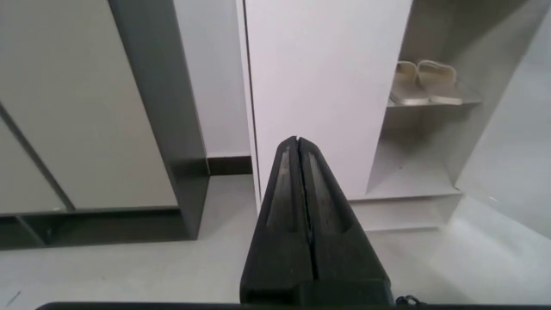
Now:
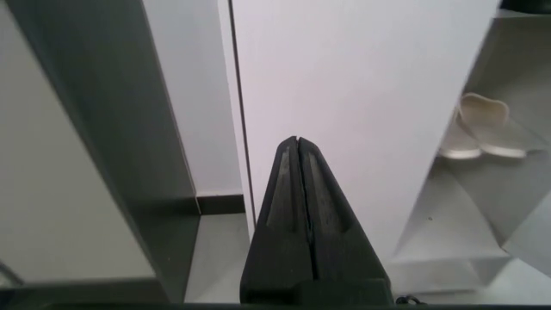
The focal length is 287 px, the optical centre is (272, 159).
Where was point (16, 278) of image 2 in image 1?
[72, 205]
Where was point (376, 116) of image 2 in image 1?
[345, 65]
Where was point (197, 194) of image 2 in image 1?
[207, 155]
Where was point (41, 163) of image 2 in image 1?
[107, 99]
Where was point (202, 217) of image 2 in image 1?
[211, 177]
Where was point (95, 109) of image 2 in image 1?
[146, 62]
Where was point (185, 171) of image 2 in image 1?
[200, 133]
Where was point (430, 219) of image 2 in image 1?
[400, 168]
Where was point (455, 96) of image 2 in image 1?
[399, 50]
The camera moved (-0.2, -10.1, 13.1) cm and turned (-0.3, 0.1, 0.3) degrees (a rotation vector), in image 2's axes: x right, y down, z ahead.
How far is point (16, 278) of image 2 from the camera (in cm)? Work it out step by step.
Match in image 1: (72, 205)
Lens distortion: small
Without the rotation = (72, 205) rotated by (0.3, -0.1, -0.3) degrees = (72, 205)
Parallax in y = 205 − 278 = -73 px
Pixels from centre = 205 − 159 = 46 px
Depth = (focal length × move down − pixels from centre × move ahead) / parallax = (287 × (-10.1) − 46 × 13.1) / (-73) = (-2898.7 − 602.6) / (-73) = -3501.3 / (-73) = 48.0 cm
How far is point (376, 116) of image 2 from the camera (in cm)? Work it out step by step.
Match in image 1: (345, 65)
Lens distortion: small
Without the rotation = (345, 65) rotated by (0.3, -0.1, -0.3) degrees = (344, 63)
Parallax in y = 63 − 116 = -53 px
Pixels from centre = 63 − 159 = -96 px
Depth = (focal length × move down − pixels from centre × move ahead) / parallax = (287 × (-10.1) − (-96) × 13.1) / (-53) = (-2898.7 − (-1257.6)) / (-53) = -1641.1 / (-53) = 31.0 cm
